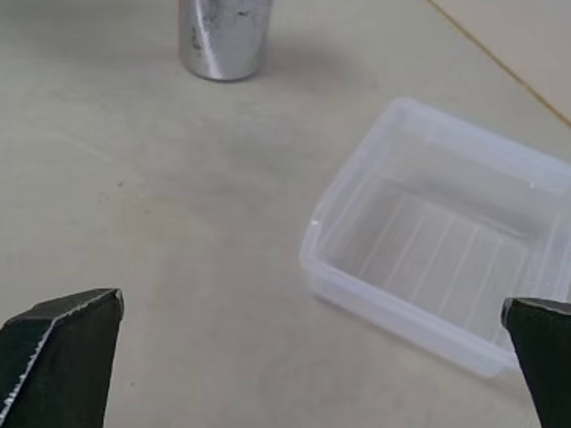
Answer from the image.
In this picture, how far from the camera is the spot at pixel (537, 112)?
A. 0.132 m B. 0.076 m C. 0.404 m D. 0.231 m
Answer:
C
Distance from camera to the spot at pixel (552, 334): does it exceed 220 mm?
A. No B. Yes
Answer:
A
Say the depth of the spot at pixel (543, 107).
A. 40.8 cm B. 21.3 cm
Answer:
A
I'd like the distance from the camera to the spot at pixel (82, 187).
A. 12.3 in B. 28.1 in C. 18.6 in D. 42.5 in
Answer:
A
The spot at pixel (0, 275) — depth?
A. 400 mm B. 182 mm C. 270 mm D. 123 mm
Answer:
C
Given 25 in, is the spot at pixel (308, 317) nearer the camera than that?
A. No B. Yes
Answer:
B
